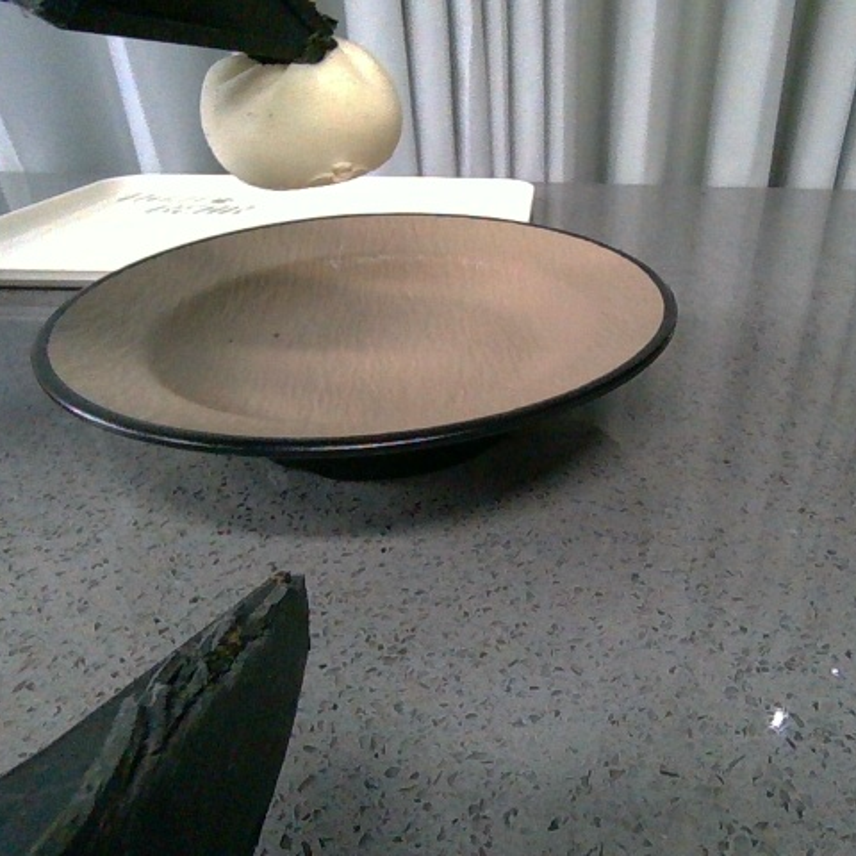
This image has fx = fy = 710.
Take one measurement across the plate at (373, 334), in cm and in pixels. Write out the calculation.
Physical size: about 20.9 cm
Edges: (34, 352), (675, 322)
Size in pixels = sqrt((675 - 34)^2 + (352 - 322)^2) = 642 px
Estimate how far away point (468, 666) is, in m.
0.176
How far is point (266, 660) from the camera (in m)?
0.085
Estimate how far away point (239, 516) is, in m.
0.229
